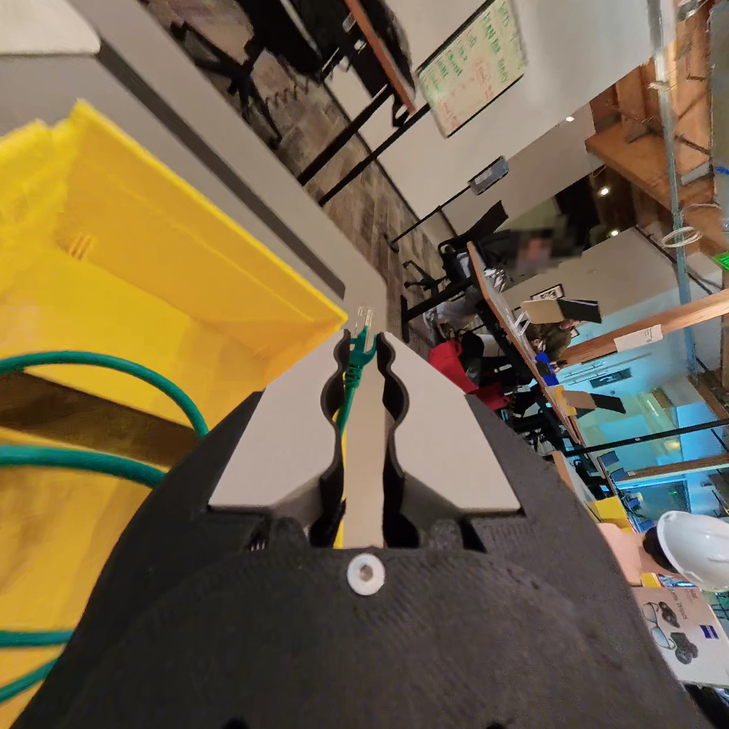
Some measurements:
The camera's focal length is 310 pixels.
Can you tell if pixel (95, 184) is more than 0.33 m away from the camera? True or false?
False
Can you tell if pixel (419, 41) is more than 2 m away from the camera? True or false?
True
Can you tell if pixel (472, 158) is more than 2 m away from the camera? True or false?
True
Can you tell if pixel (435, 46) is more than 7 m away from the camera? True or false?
False
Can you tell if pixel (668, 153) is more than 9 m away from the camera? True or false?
False
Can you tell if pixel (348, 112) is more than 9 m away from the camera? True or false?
False
